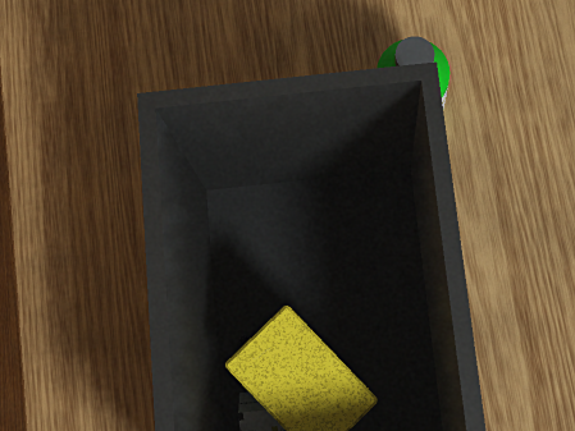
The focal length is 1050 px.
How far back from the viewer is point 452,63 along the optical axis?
92.0 cm

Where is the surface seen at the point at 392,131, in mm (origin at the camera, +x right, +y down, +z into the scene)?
(79, -64, 790)

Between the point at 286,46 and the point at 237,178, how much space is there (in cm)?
13.8

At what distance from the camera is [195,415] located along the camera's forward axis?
0.732 m

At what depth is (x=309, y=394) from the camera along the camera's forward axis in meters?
0.759

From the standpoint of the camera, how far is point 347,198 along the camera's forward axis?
89.7 cm

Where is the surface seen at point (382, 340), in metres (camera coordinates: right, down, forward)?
(0.078, 0.104, 0.867)

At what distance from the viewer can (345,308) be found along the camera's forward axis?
875 millimetres

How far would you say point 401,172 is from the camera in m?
0.898

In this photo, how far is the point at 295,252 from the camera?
890 mm

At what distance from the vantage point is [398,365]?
86.1 centimetres

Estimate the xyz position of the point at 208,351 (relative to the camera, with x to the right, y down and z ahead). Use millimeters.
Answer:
(-61, 105, 822)

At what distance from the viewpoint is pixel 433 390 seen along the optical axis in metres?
0.854
